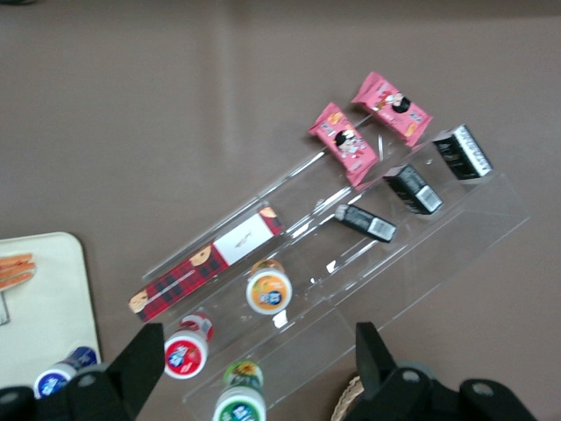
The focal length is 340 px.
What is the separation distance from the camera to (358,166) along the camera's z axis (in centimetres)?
52.3

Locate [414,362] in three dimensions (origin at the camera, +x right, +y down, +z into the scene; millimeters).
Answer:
(236, 276, 609)

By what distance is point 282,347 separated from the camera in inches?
17.66

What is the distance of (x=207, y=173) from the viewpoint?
1.882ft

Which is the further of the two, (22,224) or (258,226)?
(22,224)

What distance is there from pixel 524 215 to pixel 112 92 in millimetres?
691

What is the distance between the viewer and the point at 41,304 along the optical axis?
560 millimetres

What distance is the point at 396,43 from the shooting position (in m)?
0.58

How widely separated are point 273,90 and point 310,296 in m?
0.36

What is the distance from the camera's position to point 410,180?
0.45m

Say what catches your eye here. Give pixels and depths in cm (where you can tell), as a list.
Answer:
- tray [49,299]: 56.1 cm
- acrylic rack [411,254]
- sandwich [16,270]: 54.3 cm

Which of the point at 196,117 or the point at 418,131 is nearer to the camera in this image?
the point at 418,131

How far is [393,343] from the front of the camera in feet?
1.99

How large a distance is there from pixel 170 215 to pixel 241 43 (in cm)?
31.5

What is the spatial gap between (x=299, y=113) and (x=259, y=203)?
0.557ft

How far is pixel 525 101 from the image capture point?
60.3 centimetres

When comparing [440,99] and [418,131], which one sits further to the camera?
[440,99]

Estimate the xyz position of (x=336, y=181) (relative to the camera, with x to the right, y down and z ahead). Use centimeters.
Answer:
(9.0, -5.2, 58.7)
